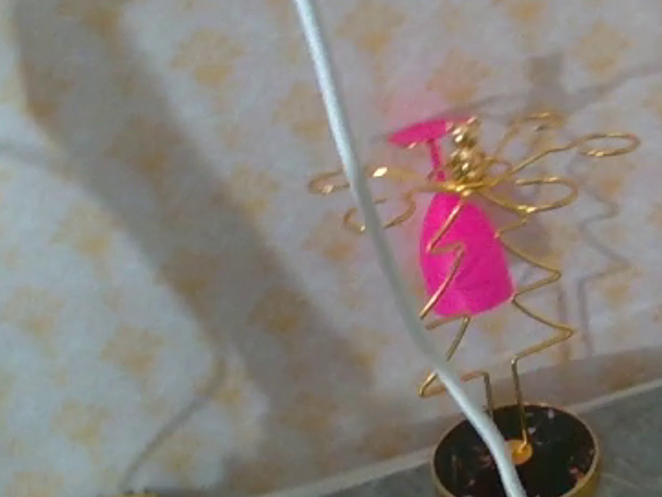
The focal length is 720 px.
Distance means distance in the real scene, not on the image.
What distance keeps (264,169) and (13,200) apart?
21.3cm

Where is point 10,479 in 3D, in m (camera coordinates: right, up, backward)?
(-0.315, -0.230, -0.759)

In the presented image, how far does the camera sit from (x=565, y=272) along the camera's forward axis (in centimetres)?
73.5

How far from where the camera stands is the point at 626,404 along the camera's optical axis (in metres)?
0.693

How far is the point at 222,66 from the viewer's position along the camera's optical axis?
634 mm

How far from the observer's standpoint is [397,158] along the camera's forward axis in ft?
2.213

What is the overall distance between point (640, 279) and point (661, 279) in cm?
2.5

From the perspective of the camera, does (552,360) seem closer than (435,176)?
No

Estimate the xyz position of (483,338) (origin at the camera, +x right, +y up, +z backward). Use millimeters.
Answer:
(163, -96, -753)

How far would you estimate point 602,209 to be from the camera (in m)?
0.713

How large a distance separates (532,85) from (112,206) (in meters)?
0.398

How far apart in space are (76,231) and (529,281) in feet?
1.437

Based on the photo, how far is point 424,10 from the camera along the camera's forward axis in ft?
2.066

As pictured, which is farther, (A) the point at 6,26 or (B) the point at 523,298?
(B) the point at 523,298

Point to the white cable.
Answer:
(376, 230)

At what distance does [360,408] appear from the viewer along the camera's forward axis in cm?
77.0

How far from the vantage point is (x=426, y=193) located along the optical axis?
68.9 centimetres

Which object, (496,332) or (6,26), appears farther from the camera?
(496,332)
